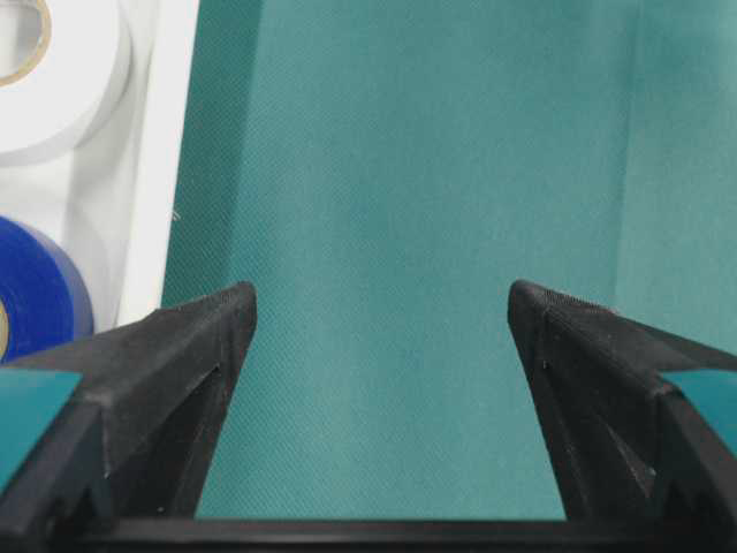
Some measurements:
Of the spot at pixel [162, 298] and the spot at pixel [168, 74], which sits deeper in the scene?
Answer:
The spot at pixel [162, 298].
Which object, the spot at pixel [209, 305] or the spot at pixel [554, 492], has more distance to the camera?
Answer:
The spot at pixel [554, 492].
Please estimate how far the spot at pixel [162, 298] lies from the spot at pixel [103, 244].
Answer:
0.026 meters.
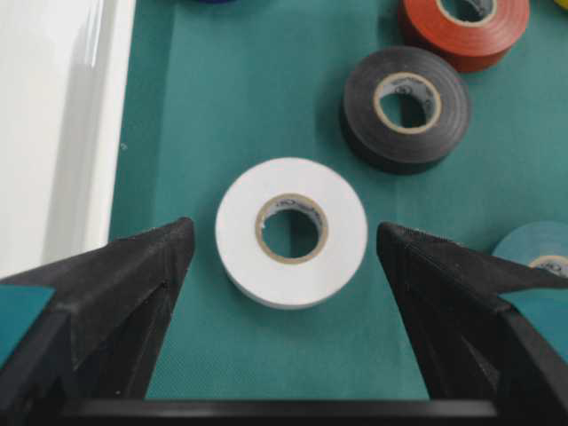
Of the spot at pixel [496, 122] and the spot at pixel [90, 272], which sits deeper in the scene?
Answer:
The spot at pixel [496, 122].
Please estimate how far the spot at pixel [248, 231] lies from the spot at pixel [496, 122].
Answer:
0.160 meters.
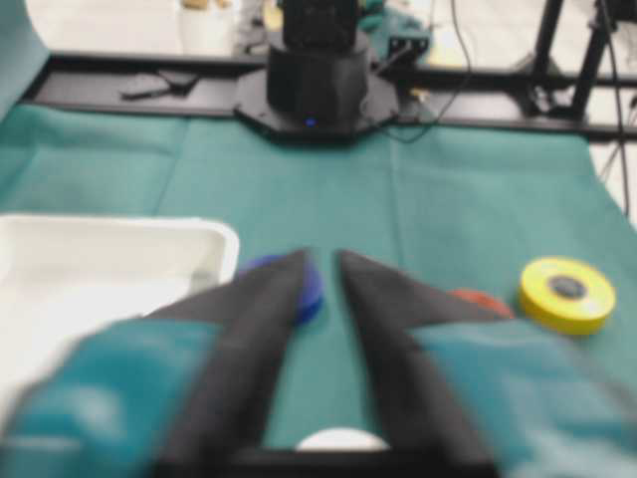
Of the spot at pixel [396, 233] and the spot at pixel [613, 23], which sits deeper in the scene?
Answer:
The spot at pixel [613, 23].
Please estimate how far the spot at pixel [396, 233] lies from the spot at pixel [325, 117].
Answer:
0.208 meters.
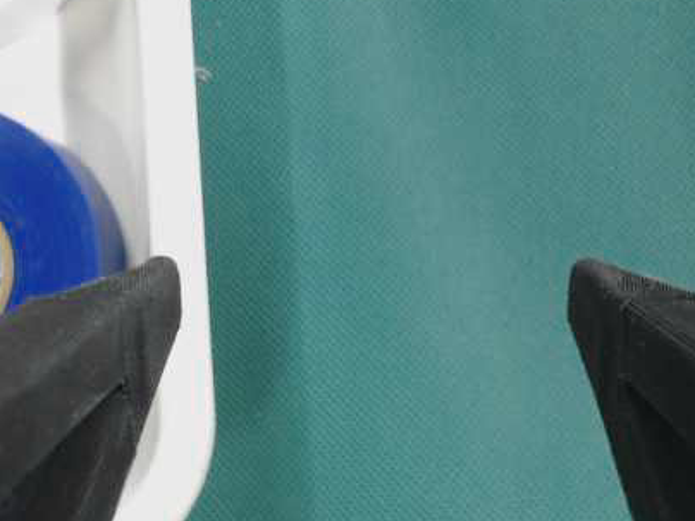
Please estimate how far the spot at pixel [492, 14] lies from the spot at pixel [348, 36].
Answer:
0.034 meters.
